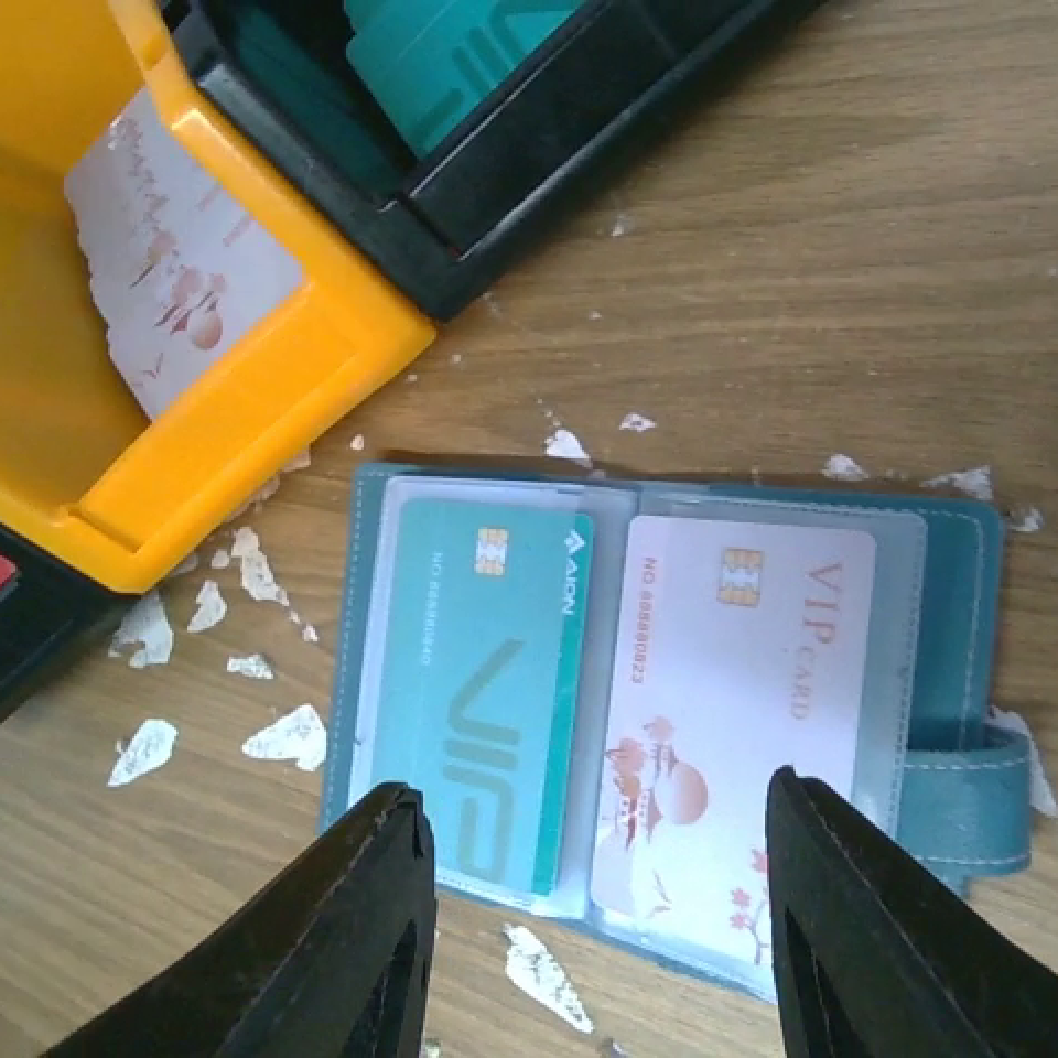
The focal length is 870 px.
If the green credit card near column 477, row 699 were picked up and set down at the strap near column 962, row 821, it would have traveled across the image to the right.
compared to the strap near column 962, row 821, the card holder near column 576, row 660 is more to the left in this shot.
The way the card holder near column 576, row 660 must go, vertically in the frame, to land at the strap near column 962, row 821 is down.
